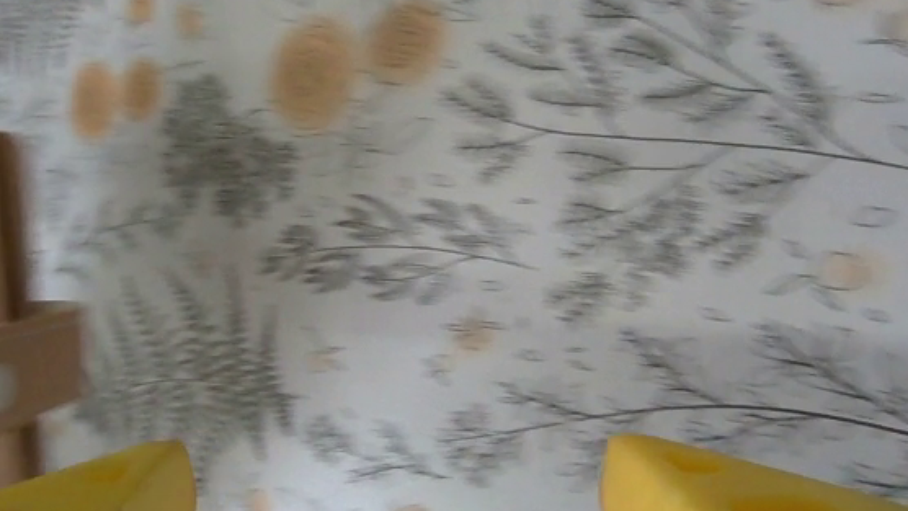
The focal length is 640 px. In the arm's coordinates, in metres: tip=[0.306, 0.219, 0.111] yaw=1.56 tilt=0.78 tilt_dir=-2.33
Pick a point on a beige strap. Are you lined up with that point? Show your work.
Beige strap: pixel (2, 374)
Where the gripper would land, going straight down: (608, 372)
Error right in the picture ≈ -0.073 m
Error up in the picture ≈ 0.010 m
Picture right, in the arm's axes = (cos(yaw), sin(yaw)) = (cos(1.56), sin(1.56)) = (0.011, 1.000)
Picture up, in the arm's axes = (-sin(yaw), cos(yaw)) = (-1.000, 0.011)
Move = error right × picture right + error up × picture up = -0.073 × (0.011, 1.000) + 0.010 × (-1.000, 0.011) = (-0.011, -0.073) m
New position = tip + move = (0.306, 0.219) + (-0.011, -0.073) = (0.295, 0.146) m
Distance to move = √((-0.011)² + (-0.073)²) = 0.074 m
Lined up (within 0.02 m)? 0.074 ≥ 0.02, so no
